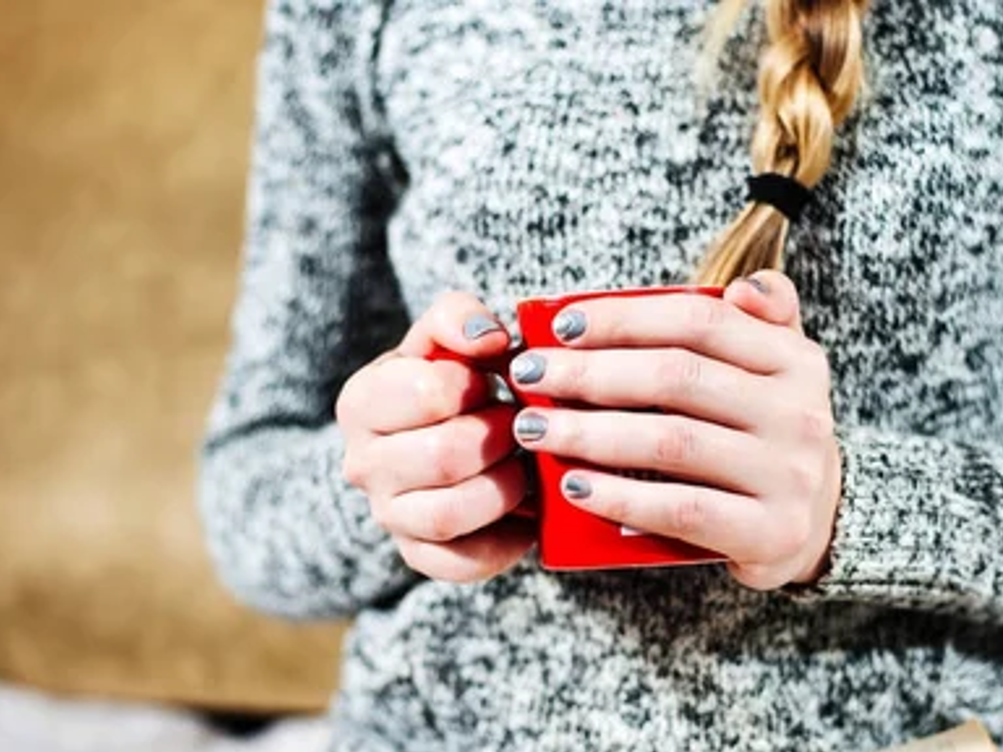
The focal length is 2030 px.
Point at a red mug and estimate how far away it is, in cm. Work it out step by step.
Position in the image: (555, 507)
Opposite edges: (562, 296), (607, 567)
Span in pixels = √((607 − 562)² + (567 − 296)²) = 275 px
Physical span ≈ 8.5 cm
Depth = focal length × physical span / span in pixels = 2030 × 8.5 / 275 = 62.7 cm
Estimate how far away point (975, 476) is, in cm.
68.8
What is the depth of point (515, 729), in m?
0.731
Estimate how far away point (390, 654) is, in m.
0.761
